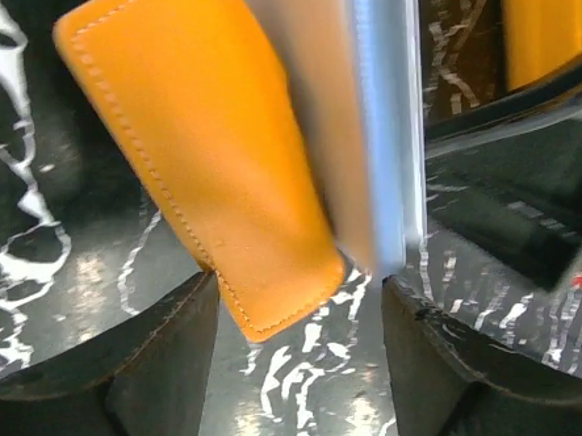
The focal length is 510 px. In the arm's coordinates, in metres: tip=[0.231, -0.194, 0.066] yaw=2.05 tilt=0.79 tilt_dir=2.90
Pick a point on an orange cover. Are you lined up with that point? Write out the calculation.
Orange cover: pixel (168, 54)
Where the gripper would land if lowered straight down: (281, 273)
Offset right in the image ≈ -0.028 m
Offset up in the image ≈ 0.063 m
Image right, in the arm's axes = (cos(yaw), sin(yaw)) = (cos(2.05), sin(2.05)) = (-0.461, 0.887)
Image up, in the arm's axes = (-sin(yaw), cos(yaw)) = (-0.887, -0.461)
Move = offset right × image right + offset up × image up = -0.028 × (-0.461, 0.887) + 0.063 × (-0.887, -0.461) = (-0.043, -0.054) m
New position = tip + move = (0.231, -0.194) + (-0.043, -0.054) = (0.188, -0.248) m
Distance to move = √((-0.043)² + (-0.054)²) = 0.069 m
Lined up (within 0.02 m)? 0.069 ≥ 0.02, so no
